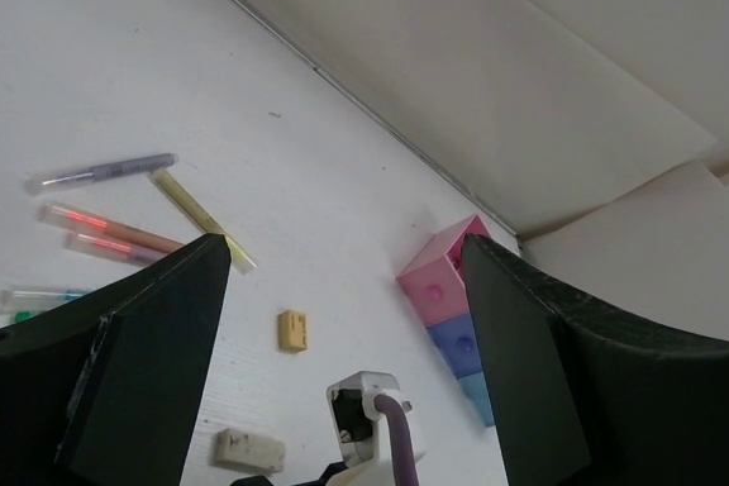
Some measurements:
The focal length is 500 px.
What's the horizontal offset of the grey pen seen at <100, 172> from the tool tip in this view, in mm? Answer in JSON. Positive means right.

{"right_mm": -190}

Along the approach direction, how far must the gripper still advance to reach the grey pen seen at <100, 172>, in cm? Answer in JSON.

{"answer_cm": 16.1}

